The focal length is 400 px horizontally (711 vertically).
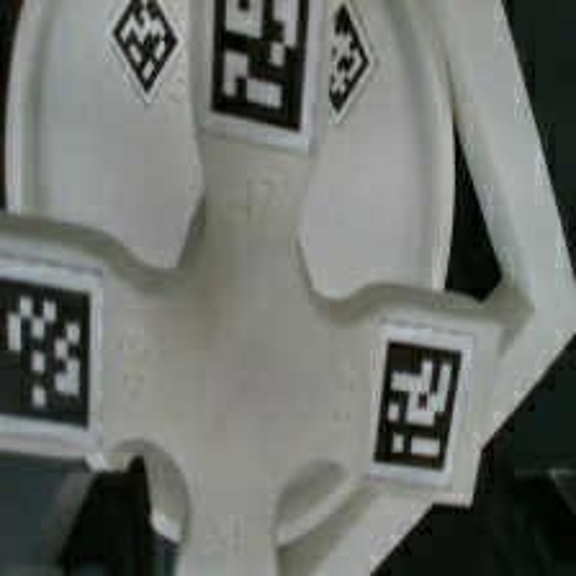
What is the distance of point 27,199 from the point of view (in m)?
0.180

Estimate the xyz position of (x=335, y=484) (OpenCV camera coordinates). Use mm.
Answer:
(24, 63, 225)

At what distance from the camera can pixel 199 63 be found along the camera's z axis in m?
0.085

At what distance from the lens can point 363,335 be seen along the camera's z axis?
10.1 cm

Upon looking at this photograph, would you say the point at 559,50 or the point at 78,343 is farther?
the point at 559,50

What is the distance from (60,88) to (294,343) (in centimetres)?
14.3

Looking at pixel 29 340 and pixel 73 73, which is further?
pixel 73 73

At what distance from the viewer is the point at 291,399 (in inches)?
4.00

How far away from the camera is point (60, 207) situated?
0.621 feet

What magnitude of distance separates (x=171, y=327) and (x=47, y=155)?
0.418ft

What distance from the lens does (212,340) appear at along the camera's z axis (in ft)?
0.316

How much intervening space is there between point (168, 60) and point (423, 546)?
0.701 ft

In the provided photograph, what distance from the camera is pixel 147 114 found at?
18.8cm

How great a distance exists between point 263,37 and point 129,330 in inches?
1.88

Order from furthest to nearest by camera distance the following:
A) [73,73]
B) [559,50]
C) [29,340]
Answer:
[559,50] → [73,73] → [29,340]

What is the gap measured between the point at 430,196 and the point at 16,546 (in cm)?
24.5

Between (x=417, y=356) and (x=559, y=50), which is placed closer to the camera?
(x=417, y=356)

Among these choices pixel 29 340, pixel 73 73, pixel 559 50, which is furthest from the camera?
pixel 559 50

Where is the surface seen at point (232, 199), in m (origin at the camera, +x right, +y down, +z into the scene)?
(-0.013, -0.011, 0.091)

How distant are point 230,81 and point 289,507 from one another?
16.9 cm

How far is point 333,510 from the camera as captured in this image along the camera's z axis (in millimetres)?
225

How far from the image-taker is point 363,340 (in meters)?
0.101

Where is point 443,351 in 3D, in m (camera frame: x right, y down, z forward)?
(0.039, 0.010, 0.104)
